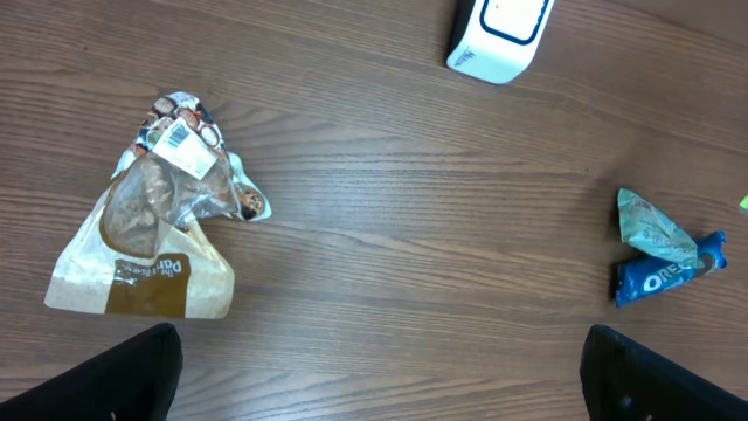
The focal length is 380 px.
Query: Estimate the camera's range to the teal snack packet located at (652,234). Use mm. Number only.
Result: 495
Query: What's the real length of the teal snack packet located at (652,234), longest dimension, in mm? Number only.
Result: 125
